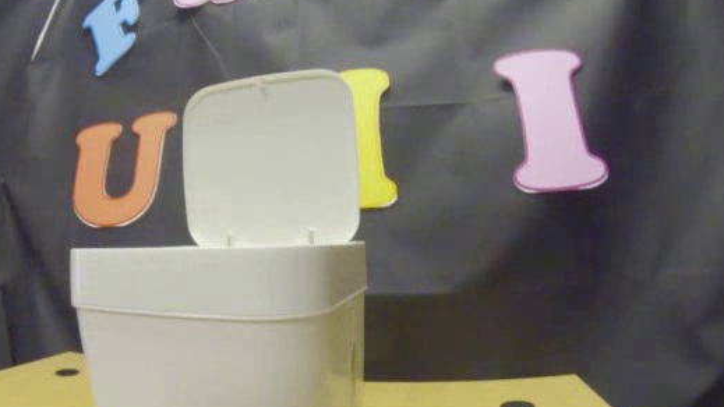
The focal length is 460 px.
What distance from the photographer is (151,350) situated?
24.5 cm

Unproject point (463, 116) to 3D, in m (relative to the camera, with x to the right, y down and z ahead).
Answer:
(0.180, -0.179, 0.767)

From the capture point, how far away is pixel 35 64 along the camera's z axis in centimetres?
110.4

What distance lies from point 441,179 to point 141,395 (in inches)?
24.32

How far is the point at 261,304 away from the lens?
0.241 m

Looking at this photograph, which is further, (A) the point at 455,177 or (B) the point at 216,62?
(B) the point at 216,62

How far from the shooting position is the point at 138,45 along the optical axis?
100.9cm

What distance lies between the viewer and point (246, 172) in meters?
0.445

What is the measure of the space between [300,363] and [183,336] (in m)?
0.074

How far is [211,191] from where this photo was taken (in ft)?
1.479

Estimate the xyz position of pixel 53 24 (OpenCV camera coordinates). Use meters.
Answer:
(-1.034, -0.748, 1.141)

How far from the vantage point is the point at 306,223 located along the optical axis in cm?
43.5

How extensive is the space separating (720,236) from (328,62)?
2.720ft

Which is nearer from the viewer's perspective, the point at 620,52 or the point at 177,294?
the point at 177,294

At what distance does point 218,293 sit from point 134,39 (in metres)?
1.098

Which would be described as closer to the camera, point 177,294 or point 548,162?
point 177,294

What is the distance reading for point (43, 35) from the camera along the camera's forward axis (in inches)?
44.39

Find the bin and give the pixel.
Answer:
(225, 393)
